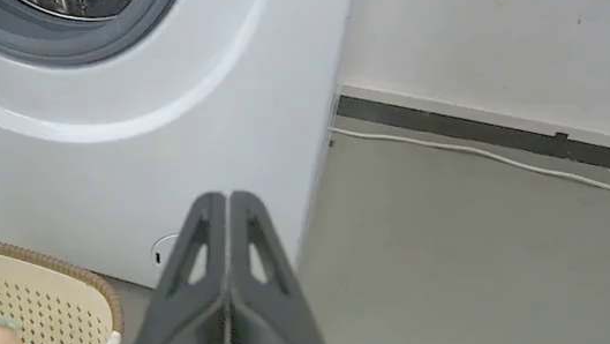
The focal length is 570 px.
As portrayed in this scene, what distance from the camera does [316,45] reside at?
45.8 cm

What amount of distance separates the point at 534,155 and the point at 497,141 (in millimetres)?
69

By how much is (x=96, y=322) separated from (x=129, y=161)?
171mm

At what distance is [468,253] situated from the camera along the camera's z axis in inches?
34.79

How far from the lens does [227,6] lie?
47.0 centimetres

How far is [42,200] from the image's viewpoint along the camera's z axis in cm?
62.8

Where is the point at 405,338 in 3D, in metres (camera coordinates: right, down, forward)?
(0.124, 0.211, 0.741)

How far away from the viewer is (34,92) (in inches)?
21.97

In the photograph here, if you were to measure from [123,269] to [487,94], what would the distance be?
708 mm

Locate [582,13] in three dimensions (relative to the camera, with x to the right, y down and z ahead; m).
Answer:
(0.427, -0.247, 0.950)

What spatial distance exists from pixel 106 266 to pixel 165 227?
0.412 ft

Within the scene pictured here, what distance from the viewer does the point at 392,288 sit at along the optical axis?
2.649ft

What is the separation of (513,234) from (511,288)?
119mm

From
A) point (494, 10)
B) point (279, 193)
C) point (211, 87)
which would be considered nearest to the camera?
point (211, 87)

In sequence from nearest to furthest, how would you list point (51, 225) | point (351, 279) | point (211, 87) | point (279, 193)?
point (211, 87), point (279, 193), point (51, 225), point (351, 279)

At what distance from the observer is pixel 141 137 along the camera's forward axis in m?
0.55

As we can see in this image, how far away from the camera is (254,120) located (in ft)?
1.68

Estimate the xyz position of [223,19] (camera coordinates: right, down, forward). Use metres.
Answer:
(-0.070, -0.130, 0.476)

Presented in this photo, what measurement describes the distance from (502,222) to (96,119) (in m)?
0.67

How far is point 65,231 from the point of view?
0.66 metres

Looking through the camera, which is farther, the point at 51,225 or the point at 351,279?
the point at 351,279

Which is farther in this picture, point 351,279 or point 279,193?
point 351,279
